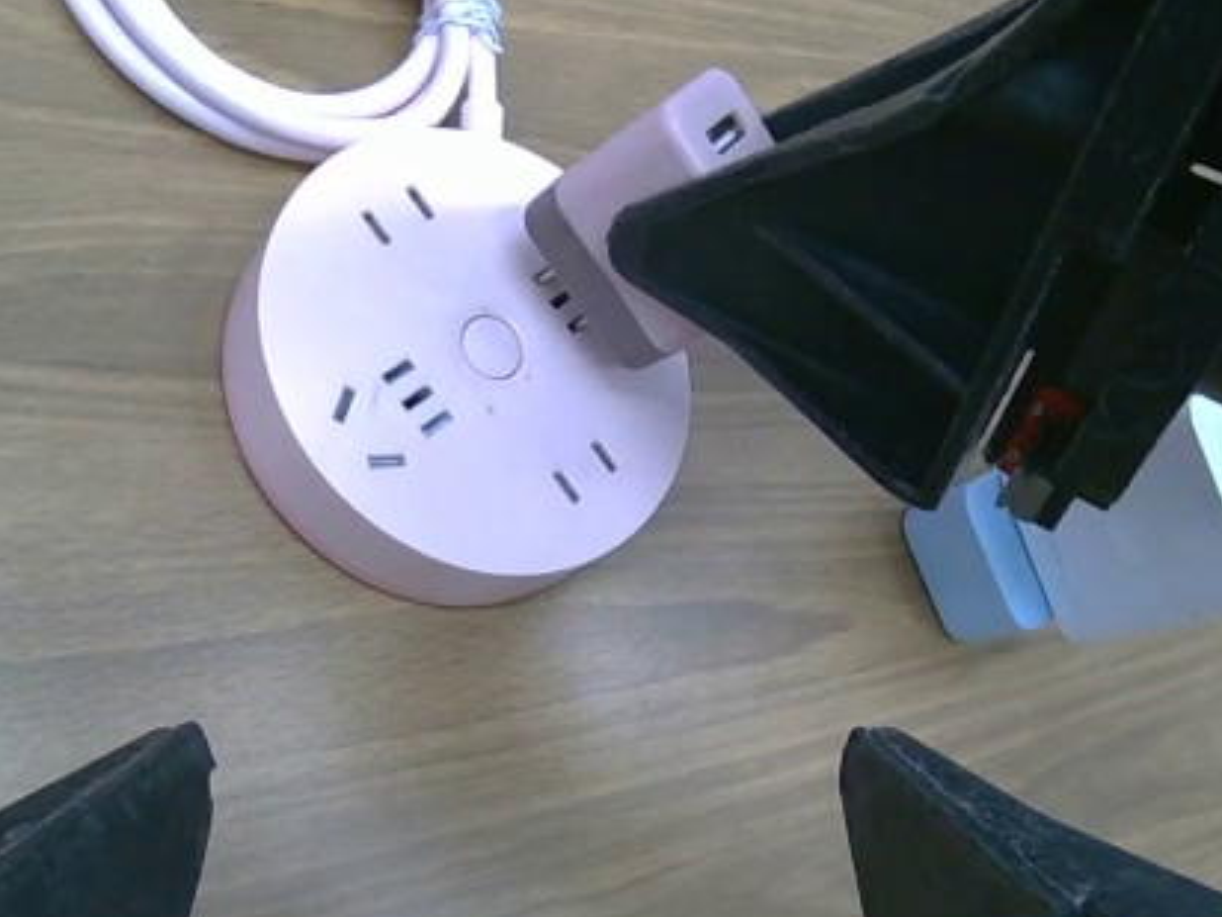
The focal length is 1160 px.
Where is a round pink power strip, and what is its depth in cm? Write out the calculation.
Location: (440, 428)
Endpoints: (306, 179), (575, 571)
Size in the image = √((575 − 306)² + (571 − 179)²) = 475 px
True size ≈ 9.5 cm
Distance from the camera = focal length × true size / size in the image = 1160 × 9.5 / 475 = 23.2 cm
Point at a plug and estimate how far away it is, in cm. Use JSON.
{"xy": [704, 129], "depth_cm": 20.6}
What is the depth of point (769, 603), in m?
0.305
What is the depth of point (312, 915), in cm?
23.2
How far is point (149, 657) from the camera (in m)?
0.226
